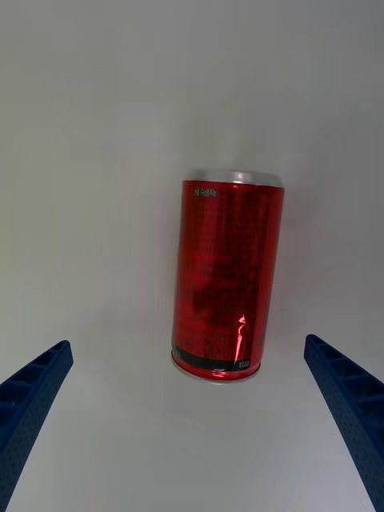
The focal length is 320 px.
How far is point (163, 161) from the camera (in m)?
0.195
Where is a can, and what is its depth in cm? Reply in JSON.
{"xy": [226, 276], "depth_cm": 15.0}
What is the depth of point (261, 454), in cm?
20.4
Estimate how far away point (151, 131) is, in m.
0.194
